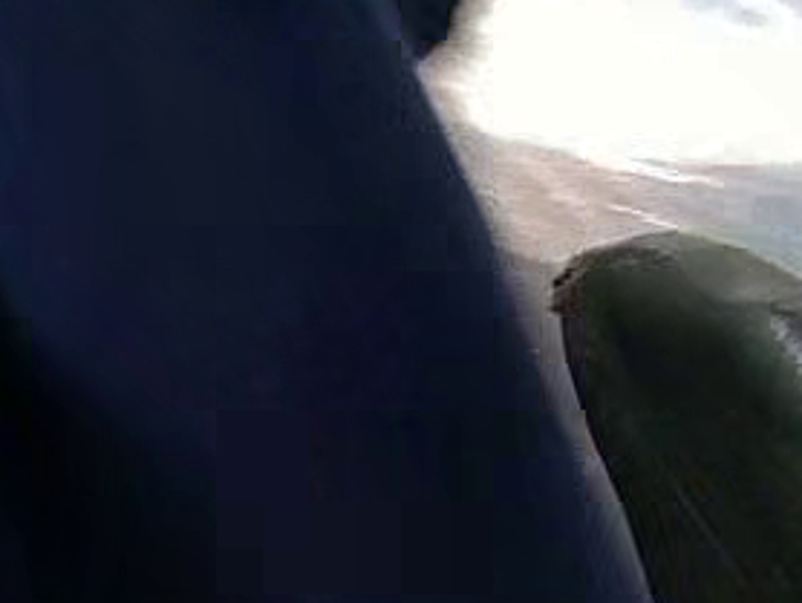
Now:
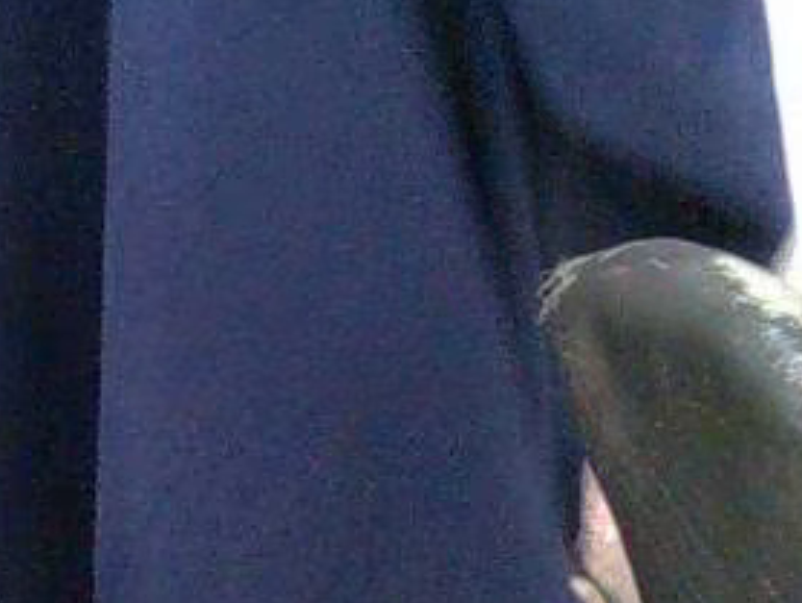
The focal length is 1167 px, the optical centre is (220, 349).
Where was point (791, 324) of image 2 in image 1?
on the gripper
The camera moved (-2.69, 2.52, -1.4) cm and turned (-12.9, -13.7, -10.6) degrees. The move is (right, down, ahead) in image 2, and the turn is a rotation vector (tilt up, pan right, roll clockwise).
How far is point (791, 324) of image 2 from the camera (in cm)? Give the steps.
In image 1: it moves with the camera, so can't triangulate
Estimated depth ≈ 7.2 cm
